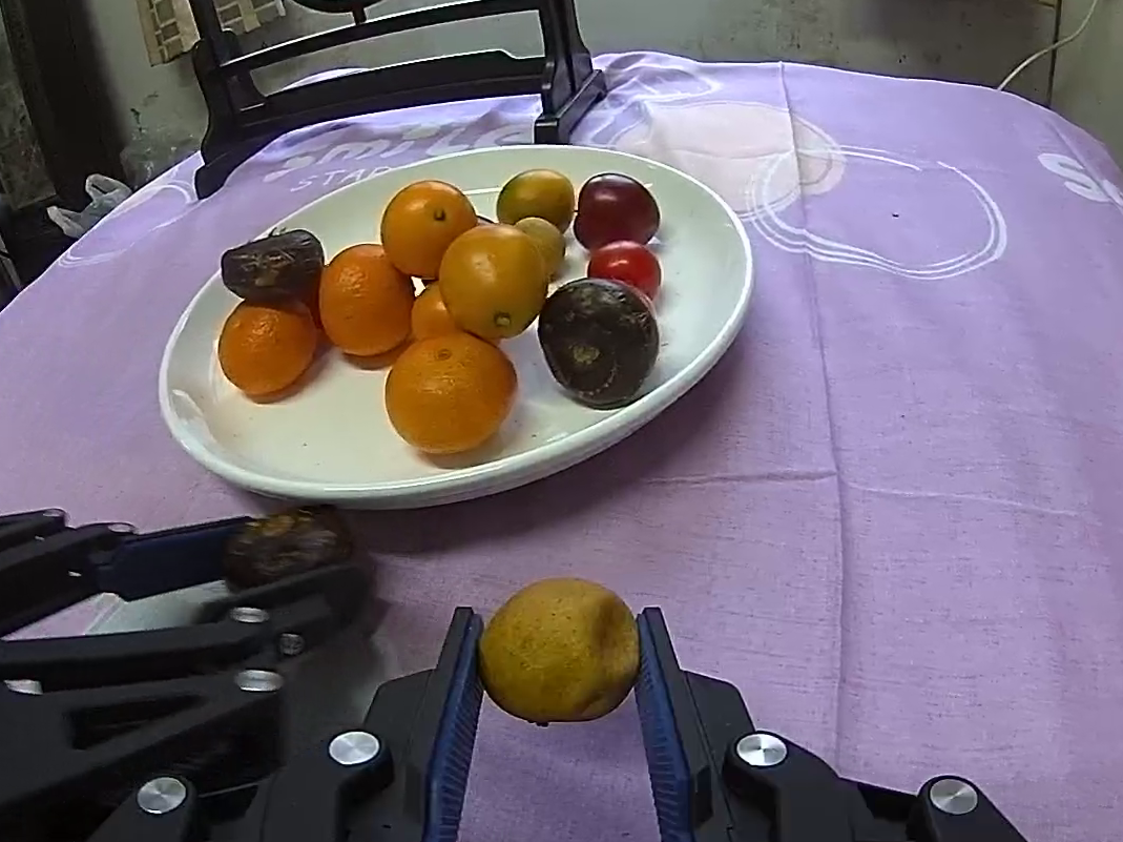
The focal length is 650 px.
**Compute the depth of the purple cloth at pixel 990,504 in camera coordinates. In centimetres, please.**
About 17.6 cm

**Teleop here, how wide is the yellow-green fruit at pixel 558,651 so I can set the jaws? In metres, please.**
About 0.028 m

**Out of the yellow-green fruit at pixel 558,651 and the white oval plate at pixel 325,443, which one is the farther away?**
The white oval plate

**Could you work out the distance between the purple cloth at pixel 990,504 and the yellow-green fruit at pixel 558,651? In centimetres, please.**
About 15.7 cm

